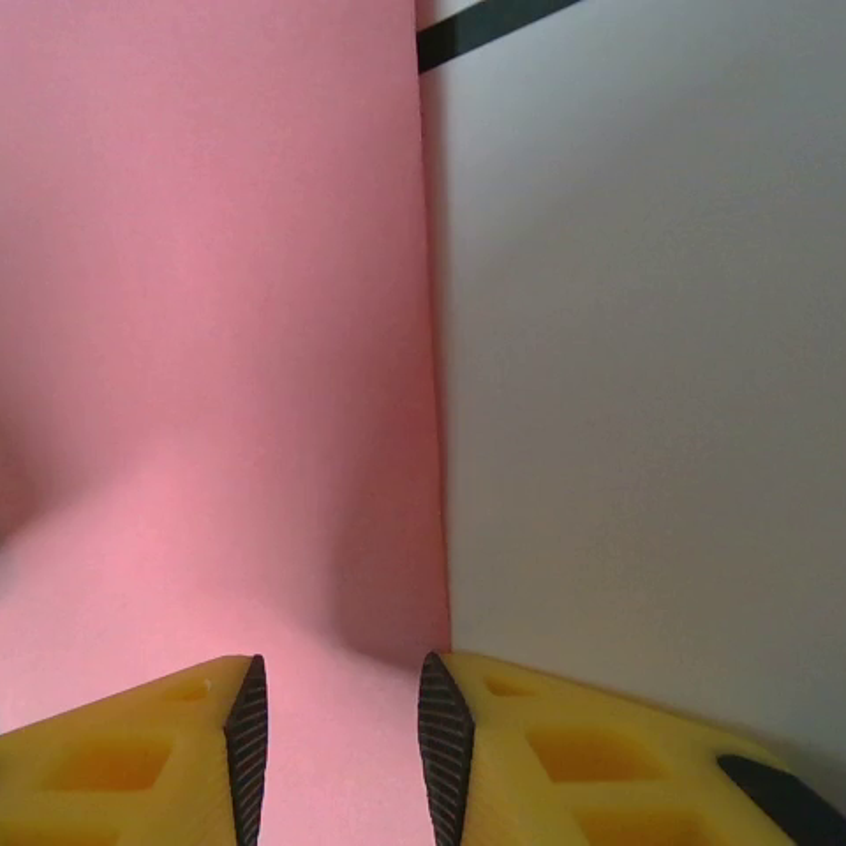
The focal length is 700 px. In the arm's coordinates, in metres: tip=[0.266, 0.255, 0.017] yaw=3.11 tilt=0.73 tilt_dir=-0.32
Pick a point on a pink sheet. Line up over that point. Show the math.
Pink sheet: at (180, 180)
Going straight down, the gripper lands at: (375, 668)
Offset right in the image ~ -0.033 m
Offset up in the image ~ 0.066 m
Image right, in the arm's axes = (cos(yaw), sin(yaw)) = (cos(3.11), sin(3.11)) = (-1.000, 0.032)
Image up, in the arm's axes = (-sin(yaw), cos(yaw)) = (-0.032, -1.000)
Move = offset right * image right + offset up * image up = -0.033 * (-1.000, 0.032) + 0.066 * (-0.032, -1.000) = (0.031, -0.067) m
New position = tip + move = (0.266, 0.255) + (0.031, -0.067) = (0.297, 0.188) m
Length of the move = sqrt(0.031**2 + (-0.067)**2) = 0.074 m
Lined up already (within 0.02 m)? 0.074 >= 0.02, so no
